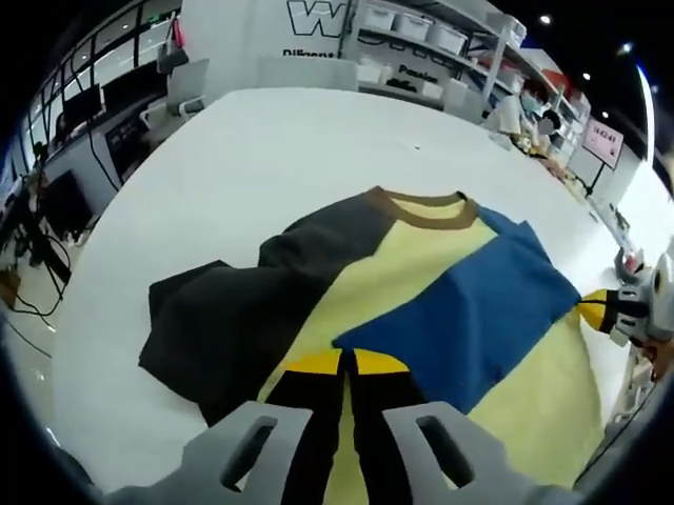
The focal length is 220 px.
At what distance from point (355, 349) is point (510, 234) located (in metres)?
0.250

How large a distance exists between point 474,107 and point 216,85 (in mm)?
2450

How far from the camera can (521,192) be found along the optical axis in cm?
37.0

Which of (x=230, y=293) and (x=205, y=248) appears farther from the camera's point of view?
(x=205, y=248)

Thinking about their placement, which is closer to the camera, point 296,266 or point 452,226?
point 296,266

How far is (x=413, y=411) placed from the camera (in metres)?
0.056

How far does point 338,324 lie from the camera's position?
0.432 feet

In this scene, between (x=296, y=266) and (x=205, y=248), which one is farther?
(x=205, y=248)

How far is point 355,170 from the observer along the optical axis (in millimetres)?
265

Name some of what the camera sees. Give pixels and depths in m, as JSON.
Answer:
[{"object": "white table", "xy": [264, 147], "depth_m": 0.282}, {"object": "garment", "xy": [411, 274], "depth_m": 0.162}, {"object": "brown ribbed collar", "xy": [419, 207], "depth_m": 0.227}, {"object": "dark grey sleeve", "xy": [216, 325], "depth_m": 0.101}, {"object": "blue sleeve", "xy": [463, 316], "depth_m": 0.140}]

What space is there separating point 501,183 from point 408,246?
0.355 metres

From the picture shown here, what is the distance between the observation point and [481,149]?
0.509m

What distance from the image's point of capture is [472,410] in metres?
0.101

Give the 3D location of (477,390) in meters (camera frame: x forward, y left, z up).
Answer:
(0.109, -0.091, -0.094)

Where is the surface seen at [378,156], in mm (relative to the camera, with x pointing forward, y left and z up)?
(308, -53, 143)

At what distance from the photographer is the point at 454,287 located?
0.152m

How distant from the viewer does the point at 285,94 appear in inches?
22.47

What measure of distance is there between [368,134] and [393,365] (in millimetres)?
388
